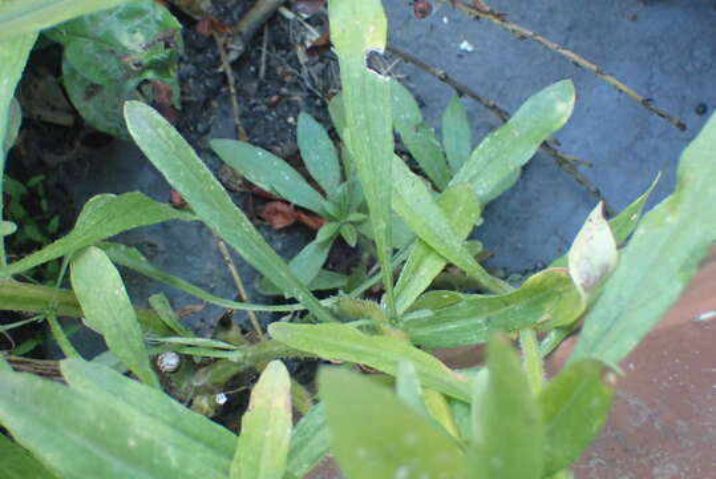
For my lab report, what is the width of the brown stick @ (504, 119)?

Roughly 0.004 m.

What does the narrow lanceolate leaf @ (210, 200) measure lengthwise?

Roughly 0.094 m.

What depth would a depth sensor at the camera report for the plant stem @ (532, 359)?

Roughly 0.337 m.

